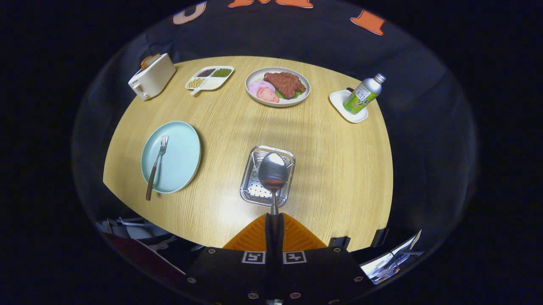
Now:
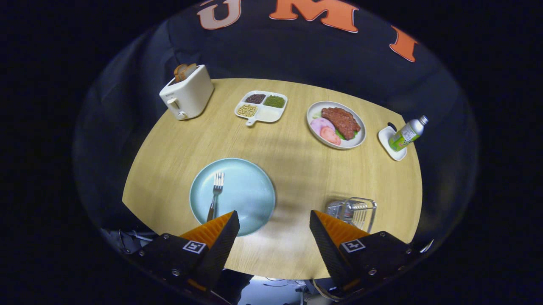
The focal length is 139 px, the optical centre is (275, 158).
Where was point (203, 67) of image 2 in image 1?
[166, 55]
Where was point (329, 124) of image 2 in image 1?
[270, 85]
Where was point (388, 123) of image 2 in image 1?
[347, 88]
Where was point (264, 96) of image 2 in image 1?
[214, 70]
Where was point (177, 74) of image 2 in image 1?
[143, 64]
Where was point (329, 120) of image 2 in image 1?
[270, 83]
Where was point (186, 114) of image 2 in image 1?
[148, 94]
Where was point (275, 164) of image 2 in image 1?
[209, 123]
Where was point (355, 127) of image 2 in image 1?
[298, 87]
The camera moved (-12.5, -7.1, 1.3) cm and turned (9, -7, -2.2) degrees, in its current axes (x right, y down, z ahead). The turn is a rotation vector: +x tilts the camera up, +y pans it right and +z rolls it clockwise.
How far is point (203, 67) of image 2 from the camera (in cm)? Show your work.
In image 1: (166, 55)
Lens distortion: too large to triangulate
Depth by eye: about 35.3 cm
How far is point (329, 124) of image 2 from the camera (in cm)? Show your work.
In image 1: (270, 85)
Lens distortion: too large to triangulate
Depth by eye: about 38.2 cm
